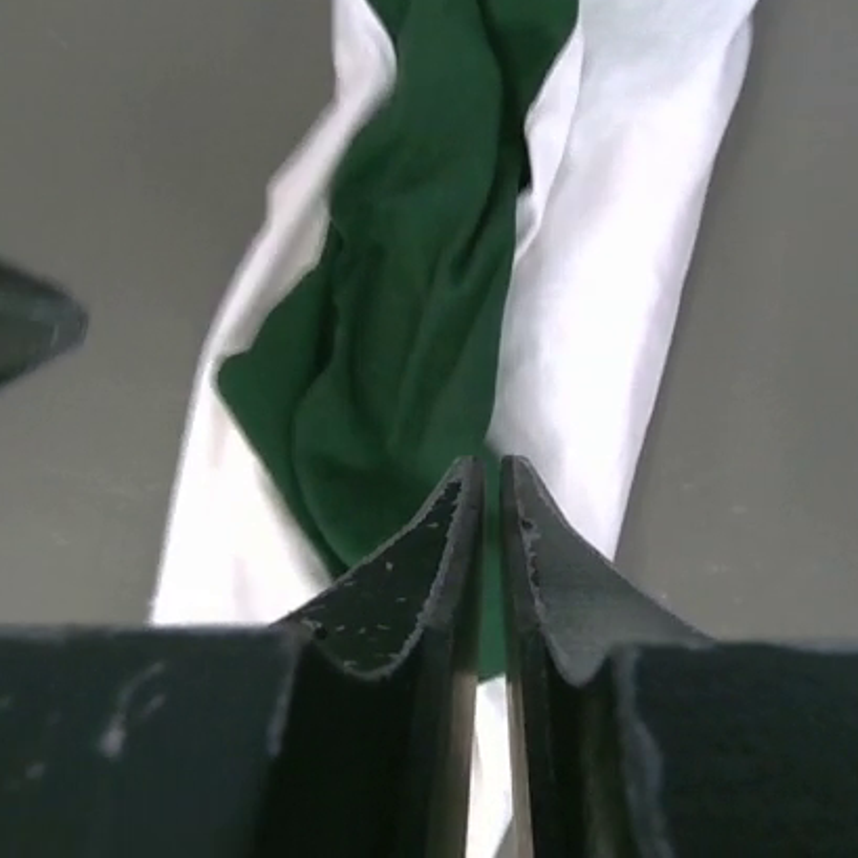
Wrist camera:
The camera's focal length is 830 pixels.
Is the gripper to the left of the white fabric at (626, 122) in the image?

yes

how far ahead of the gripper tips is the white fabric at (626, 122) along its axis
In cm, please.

17 cm

